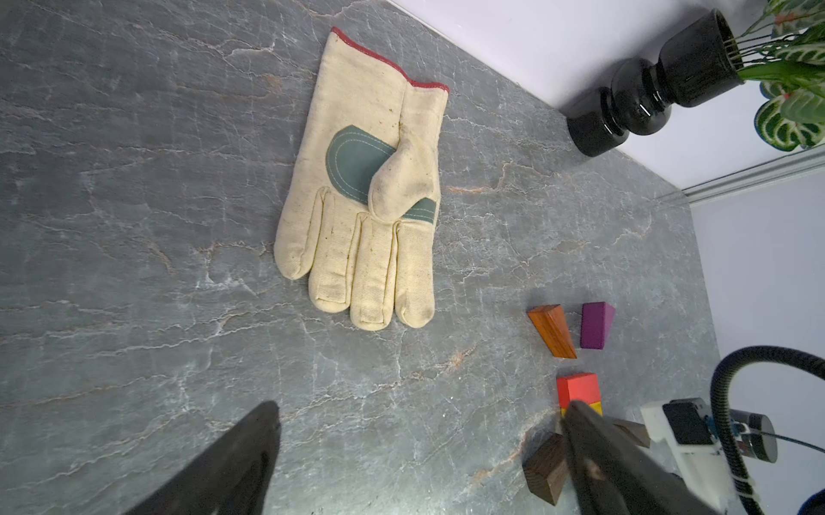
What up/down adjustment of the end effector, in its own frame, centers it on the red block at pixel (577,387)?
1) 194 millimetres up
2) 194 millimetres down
2)
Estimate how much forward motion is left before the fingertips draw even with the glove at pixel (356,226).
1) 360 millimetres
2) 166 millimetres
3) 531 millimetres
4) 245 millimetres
2)
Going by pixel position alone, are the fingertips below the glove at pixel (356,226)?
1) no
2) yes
2)
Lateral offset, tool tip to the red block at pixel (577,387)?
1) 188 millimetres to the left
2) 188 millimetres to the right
2)
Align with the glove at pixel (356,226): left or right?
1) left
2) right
1)
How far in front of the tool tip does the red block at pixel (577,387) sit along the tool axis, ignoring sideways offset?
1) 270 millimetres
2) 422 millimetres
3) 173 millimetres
3)
